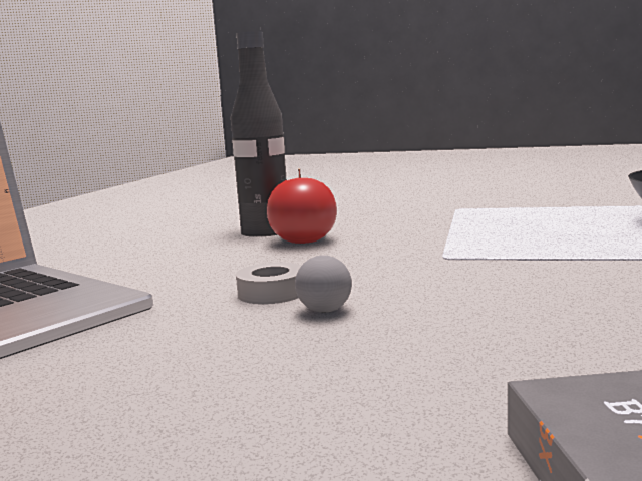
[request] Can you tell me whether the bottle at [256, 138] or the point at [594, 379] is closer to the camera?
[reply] point at [594, 379]
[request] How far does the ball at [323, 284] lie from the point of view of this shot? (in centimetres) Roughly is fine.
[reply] 48
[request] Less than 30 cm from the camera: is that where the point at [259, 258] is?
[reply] no
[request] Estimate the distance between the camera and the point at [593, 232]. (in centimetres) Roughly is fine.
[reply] 69
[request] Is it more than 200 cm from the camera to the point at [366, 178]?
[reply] no
